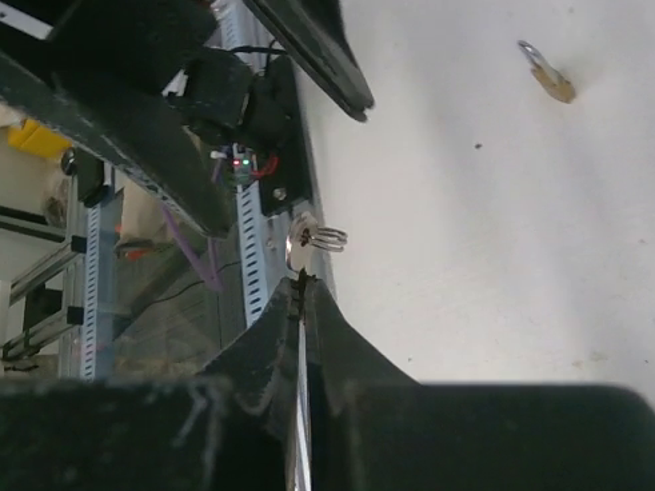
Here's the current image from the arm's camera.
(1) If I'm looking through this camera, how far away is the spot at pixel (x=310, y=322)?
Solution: The spot at pixel (x=310, y=322) sits about 107 millimeters away.
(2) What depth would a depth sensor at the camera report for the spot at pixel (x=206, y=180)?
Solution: The depth is 187 millimeters.
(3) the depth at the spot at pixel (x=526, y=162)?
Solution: The spot at pixel (x=526, y=162) sits about 408 millimeters away.
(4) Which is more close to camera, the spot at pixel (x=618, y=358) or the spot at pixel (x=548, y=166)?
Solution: Should be the spot at pixel (x=618, y=358).
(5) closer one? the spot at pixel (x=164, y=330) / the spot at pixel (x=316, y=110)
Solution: It's the spot at pixel (x=316, y=110).
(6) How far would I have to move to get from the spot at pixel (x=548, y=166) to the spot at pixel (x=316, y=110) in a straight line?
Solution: That's roughly 266 millimeters.
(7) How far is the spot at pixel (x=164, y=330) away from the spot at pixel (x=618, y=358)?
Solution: Estimated: 670 millimeters.
